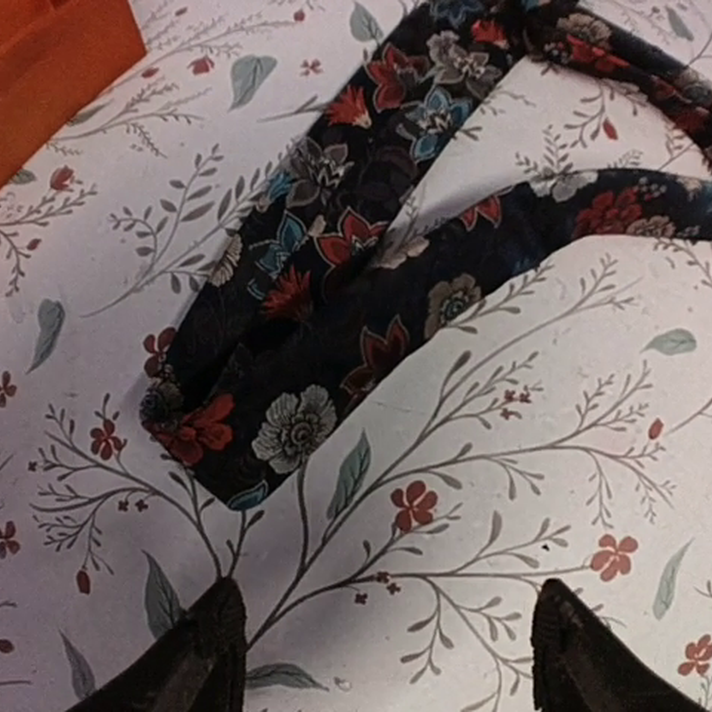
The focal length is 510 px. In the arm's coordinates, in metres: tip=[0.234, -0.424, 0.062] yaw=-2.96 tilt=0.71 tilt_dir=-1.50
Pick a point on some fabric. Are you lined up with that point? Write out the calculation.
Fabric: pixel (282, 347)
Where the gripper would land, going straight down: (373, 563)
Gap right in the image ≈ -0.026 m
Gap up in the image ≈ 0.061 m
Image right, in the arm's axes = (cos(yaw), sin(yaw)) = (cos(-2.96), sin(-2.96)) = (-0.984, -0.181)
Image up, in the arm's axes = (-sin(yaw), cos(yaw)) = (0.181, -0.984)
Move = gap right · image right + gap up · image up = -0.026 · (-0.984, -0.181) + 0.061 · (0.181, -0.984) = (0.037, -0.055) m
New position = tip + move = (0.234, -0.424) + (0.037, -0.055) = (0.271, -0.479) m
Length of the move = √(0.037² + (-0.055)²) = 0.066 m
Lined up (within 0.02 m)? 0.066 ≥ 0.02, so no
